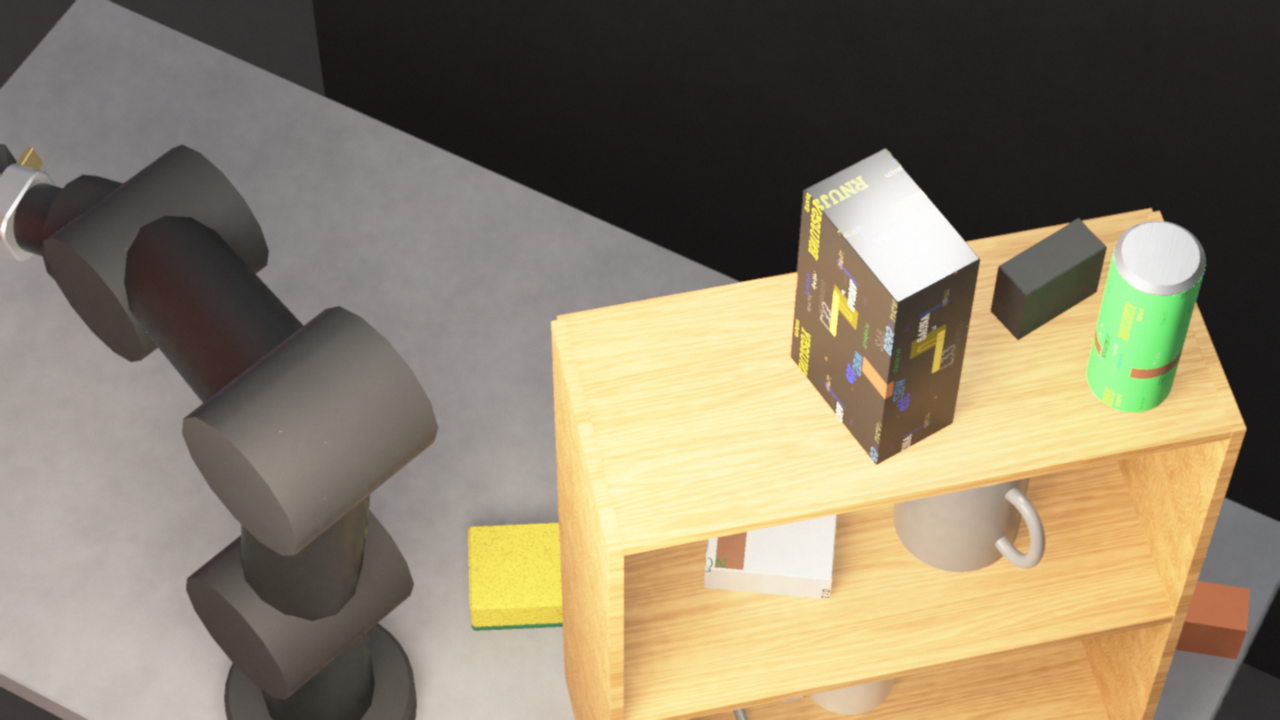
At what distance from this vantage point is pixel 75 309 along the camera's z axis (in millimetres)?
2142

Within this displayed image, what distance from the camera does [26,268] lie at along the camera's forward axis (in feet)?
8.096

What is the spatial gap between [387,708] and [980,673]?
0.447 m

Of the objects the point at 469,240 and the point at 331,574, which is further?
the point at 469,240

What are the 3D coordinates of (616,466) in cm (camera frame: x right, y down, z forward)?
(-1.4, 6.4, 180.4)

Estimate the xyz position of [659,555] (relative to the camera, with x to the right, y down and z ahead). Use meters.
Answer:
(0.013, 0.134, 2.039)

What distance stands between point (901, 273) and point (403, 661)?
69.7cm

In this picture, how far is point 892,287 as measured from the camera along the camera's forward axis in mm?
1667

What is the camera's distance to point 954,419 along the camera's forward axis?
5.984ft

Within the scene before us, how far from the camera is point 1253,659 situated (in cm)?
315.7

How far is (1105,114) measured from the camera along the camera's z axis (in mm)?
2604

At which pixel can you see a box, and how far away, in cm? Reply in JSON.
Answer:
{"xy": [1048, 279], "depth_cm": 182.1}

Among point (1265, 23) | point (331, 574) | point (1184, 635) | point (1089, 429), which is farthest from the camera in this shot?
point (1265, 23)

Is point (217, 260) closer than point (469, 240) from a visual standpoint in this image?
Yes

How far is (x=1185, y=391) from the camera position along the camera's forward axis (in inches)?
72.27

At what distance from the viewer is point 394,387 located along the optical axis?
182.5 cm

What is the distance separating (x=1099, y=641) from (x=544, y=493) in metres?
0.449
